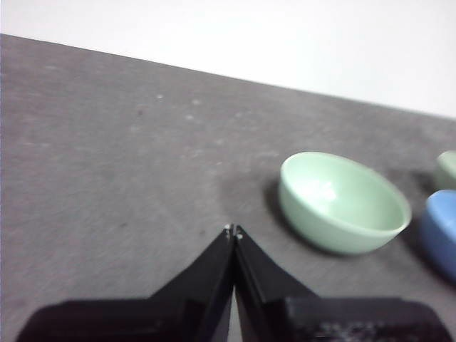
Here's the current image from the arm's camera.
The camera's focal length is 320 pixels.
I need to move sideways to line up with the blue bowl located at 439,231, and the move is 0.213 m to the right.
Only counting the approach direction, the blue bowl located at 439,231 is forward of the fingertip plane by 0.189 m.
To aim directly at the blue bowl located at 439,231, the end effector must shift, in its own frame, down.
